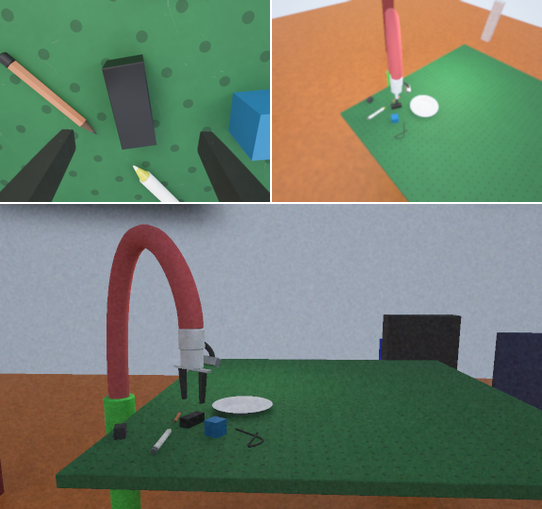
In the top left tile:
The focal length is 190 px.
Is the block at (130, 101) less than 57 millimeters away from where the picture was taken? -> No.
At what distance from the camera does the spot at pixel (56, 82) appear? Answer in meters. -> 0.151 meters.
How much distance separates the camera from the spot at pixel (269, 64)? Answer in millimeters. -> 144 millimeters.
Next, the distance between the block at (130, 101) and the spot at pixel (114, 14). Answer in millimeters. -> 60 millimeters.
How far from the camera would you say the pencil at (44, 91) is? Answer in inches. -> 5.7 inches.
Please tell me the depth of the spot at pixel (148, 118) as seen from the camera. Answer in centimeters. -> 13.5 centimeters.
